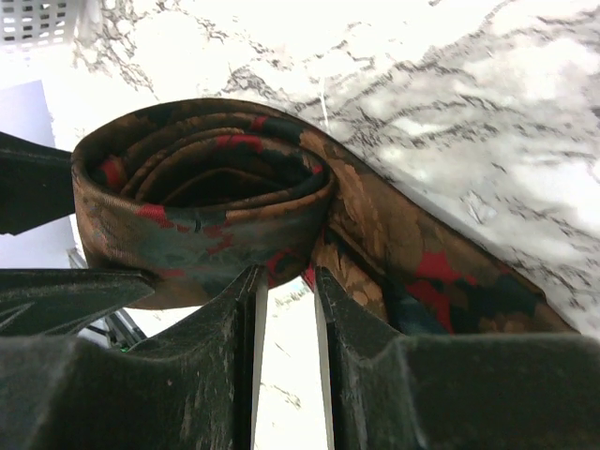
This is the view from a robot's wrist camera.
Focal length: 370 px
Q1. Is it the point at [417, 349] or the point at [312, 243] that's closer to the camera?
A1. the point at [417, 349]

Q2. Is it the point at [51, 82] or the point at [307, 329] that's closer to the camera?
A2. the point at [307, 329]

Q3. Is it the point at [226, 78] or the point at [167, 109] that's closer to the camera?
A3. the point at [167, 109]

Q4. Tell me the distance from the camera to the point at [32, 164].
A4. about 13.9 cm

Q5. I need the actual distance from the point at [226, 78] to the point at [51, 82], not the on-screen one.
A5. about 41.0 cm

